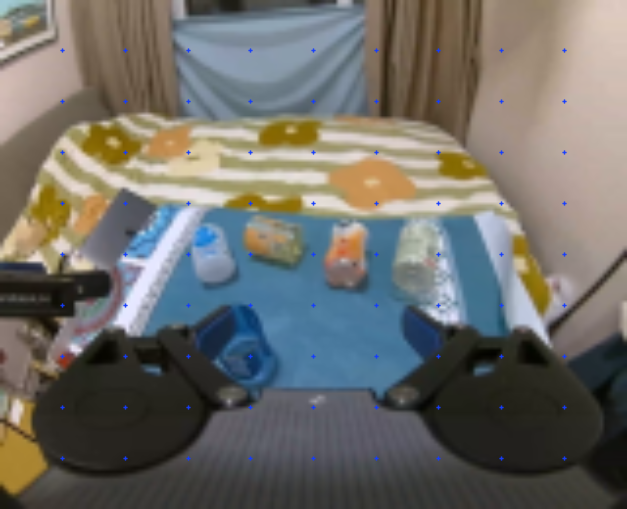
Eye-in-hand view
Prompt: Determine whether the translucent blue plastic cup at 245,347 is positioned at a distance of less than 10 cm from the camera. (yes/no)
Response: No

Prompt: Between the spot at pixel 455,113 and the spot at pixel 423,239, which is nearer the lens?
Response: The spot at pixel 423,239

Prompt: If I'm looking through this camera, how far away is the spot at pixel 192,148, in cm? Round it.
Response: 118 cm

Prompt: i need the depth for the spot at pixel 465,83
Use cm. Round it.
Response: 120 cm

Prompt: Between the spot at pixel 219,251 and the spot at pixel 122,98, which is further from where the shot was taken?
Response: The spot at pixel 122,98

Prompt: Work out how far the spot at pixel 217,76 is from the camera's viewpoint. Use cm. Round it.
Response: 146 cm

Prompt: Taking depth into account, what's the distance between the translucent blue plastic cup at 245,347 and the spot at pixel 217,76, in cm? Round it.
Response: 167 cm

